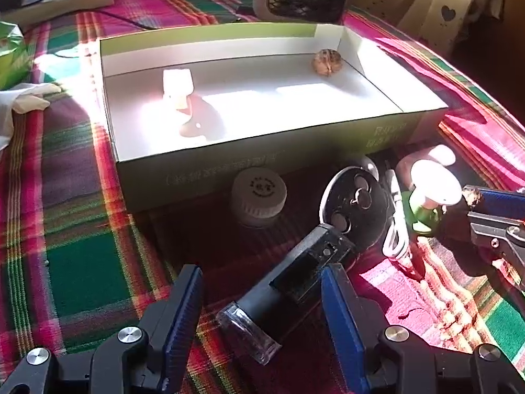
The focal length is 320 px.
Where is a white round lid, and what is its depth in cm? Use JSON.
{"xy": [260, 191], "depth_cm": 15.6}
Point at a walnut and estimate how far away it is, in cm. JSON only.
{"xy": [327, 61], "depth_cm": 26.5}
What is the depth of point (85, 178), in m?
0.165
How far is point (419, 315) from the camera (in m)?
0.143
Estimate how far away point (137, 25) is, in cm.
30.1
